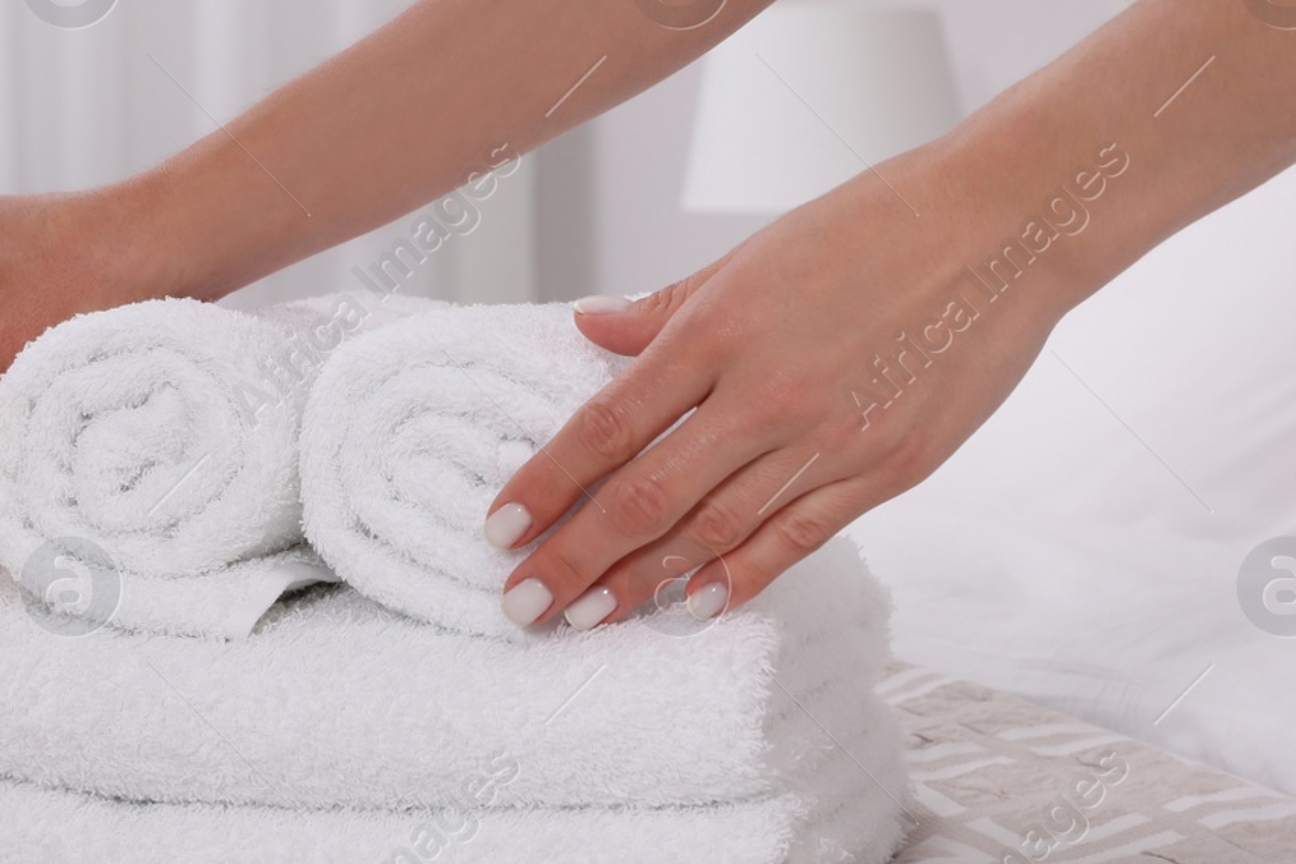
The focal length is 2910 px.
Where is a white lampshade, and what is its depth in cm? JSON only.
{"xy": [814, 104], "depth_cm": 210.1}
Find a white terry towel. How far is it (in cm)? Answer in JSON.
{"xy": [193, 846], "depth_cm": 77.4}
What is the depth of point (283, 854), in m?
0.767
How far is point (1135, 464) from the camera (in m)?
1.347
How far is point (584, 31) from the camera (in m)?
0.938
